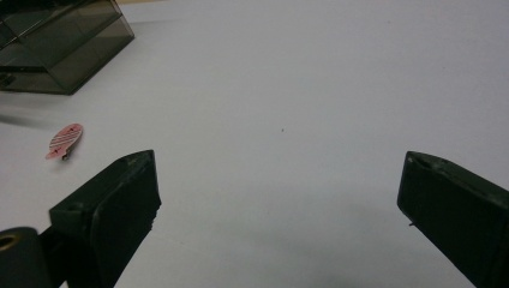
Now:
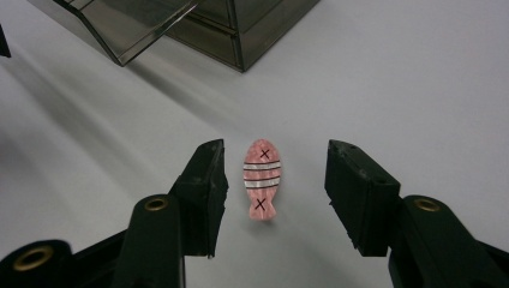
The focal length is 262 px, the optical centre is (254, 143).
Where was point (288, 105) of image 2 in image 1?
[95, 101]
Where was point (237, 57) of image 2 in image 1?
[58, 85]
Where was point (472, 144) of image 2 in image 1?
[197, 82]
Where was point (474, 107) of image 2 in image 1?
[204, 65]
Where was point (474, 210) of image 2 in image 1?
[189, 112]
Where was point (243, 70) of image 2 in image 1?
[68, 93]
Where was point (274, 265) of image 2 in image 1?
[67, 181]
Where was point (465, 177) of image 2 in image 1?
[189, 98]
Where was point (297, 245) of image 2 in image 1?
[83, 167]
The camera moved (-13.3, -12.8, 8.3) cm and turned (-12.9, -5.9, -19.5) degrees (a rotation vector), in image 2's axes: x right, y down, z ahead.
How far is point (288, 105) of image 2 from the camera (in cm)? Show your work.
In image 1: (95, 101)
Lens distortion: small
Without the rotation = (95, 101) rotated by (12.9, 5.9, 19.5) degrees = (151, -7)
Parallax in x = 151 - 288 = -137 px
Pixels from centre = 151 - 254 = -103 px
Depth = (focal length * move right - pixels from centre * move ahead) / parallax = (262 * (-13.3) - (-103) * 8.3) / (-137) = (-3484.6 - (-854.9)) / (-137) = -2629.7 / (-137) = 19.2 cm
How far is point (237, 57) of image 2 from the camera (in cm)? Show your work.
In image 1: (58, 85)
Lens distortion: small
Without the rotation = (58, 85) rotated by (12.9, 5.9, 19.5) degrees = (120, -36)
Parallax in x = 120 - 237 = -117 px
Pixels from centre = 120 - 254 = -134 px
Depth = (focal length * move right - pixels from centre * move ahead) / parallax = (262 * (-13.3) - (-134) * 8.3) / (-117) = (-3484.6 - (-1112.2)) / (-117) = -2372.4 / (-117) = 20.3 cm
